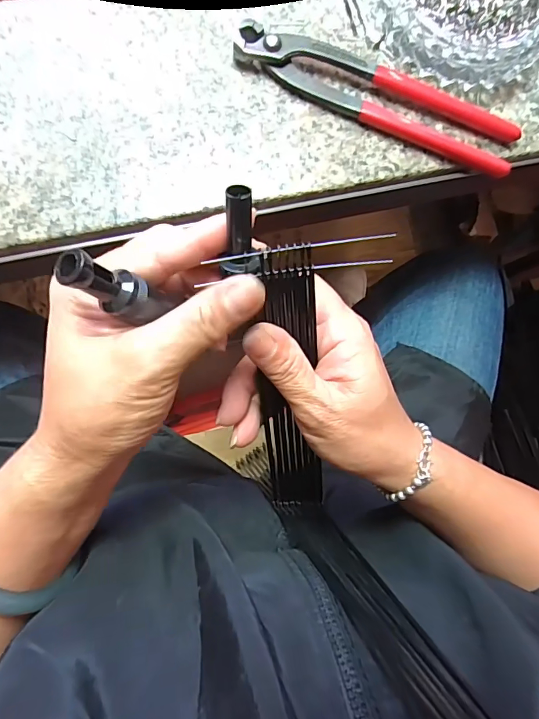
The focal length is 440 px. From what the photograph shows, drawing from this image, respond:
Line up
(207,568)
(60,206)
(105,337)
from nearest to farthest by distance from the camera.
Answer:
(105,337) < (207,568) < (60,206)

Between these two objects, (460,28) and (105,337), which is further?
(460,28)

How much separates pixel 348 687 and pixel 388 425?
10.9 centimetres

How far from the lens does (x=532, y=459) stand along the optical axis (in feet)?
3.398

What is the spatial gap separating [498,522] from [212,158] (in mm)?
279

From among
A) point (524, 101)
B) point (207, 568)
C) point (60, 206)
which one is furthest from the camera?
point (524, 101)

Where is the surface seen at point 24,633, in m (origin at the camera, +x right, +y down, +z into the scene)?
(-0.107, 0.120, 0.191)

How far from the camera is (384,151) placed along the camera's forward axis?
11.70 inches

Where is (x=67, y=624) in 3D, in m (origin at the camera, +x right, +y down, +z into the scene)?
(-0.091, 0.119, 0.196)

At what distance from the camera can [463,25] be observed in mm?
297

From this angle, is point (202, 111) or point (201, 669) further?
point (202, 111)

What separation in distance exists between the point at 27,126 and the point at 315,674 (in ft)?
1.095

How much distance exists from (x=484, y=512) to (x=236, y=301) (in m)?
0.183

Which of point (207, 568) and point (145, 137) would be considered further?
point (145, 137)

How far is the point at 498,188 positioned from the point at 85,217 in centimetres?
94.3

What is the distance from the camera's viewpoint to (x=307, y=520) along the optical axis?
0.313m

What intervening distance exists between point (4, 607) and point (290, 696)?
13.4 cm

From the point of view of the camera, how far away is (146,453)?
0.414 m

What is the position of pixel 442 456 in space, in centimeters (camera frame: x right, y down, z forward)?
(9.4, 5.3, 23.8)

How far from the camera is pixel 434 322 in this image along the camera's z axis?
17.33 inches

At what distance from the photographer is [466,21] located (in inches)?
11.75

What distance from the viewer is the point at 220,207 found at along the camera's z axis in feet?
0.933

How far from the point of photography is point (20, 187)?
271mm
